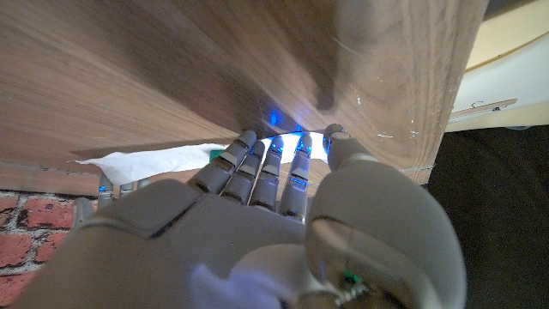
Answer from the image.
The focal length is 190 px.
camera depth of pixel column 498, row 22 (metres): 0.659
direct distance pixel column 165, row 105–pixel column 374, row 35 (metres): 0.151
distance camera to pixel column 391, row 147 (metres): 0.272
